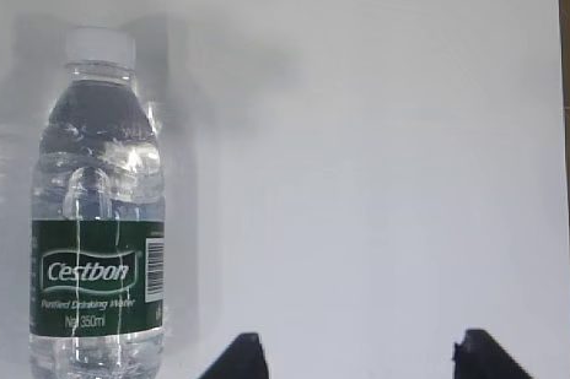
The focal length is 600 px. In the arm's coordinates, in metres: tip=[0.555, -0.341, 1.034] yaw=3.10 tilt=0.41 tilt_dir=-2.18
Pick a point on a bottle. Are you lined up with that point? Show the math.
Bottle: pixel (98, 202)
Going straight down, the gripper lands at: (257, 231)
Gap right in the image: about -0.077 m
Gap up in the image: about 0.021 m
Image right, in the arm's axes = (cos(yaw), sin(yaw)) = (cos(3.10), sin(3.10)) = (-0.999, 0.042)
Image up, in the arm's axes = (-sin(yaw), cos(yaw)) = (-0.042, -0.999)
Move = gap right * image right + gap up * image up = -0.077 * (-0.999, 0.042) + 0.021 * (-0.042, -0.999) = (0.076, -0.024) m
Goal = tip + move = (0.555, -0.341) + (0.076, -0.024) = (0.631, -0.365) m
Length of the move = sqrt(0.076^2 + (-0.024)^2) = 0.080 m
Lined up (within 0.02 m)? 0.080 >= 0.02, so no
